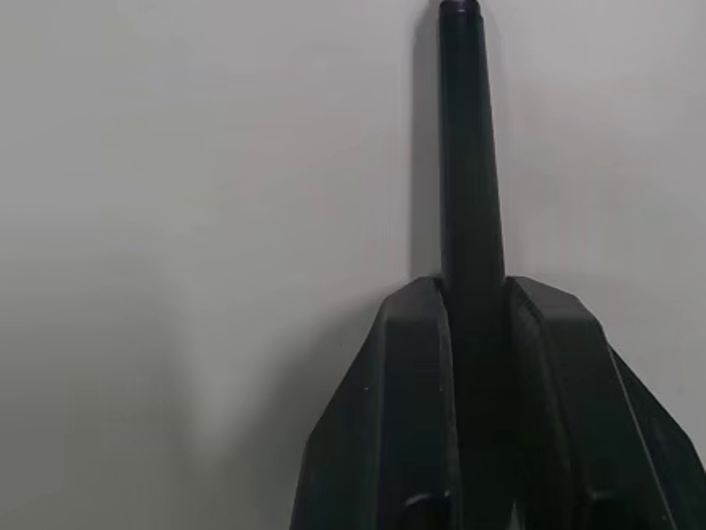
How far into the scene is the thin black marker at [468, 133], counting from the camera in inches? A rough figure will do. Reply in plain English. Along the camera's viewing axis, the thin black marker at [468, 133] is 4 inches out.
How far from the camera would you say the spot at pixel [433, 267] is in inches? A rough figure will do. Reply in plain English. The camera depth at the spot at pixel [433, 267] is 4 inches.
